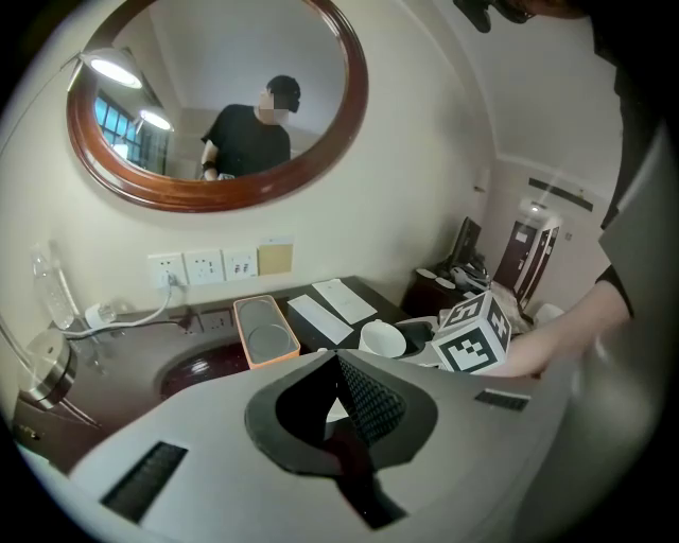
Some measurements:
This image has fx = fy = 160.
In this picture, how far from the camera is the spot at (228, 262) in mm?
372
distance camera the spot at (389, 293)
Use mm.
1004
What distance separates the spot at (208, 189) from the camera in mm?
265
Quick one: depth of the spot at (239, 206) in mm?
321
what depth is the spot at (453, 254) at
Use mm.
1061
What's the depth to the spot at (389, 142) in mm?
505
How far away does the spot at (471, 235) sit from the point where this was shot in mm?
1135
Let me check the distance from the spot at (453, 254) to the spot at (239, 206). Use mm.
1345
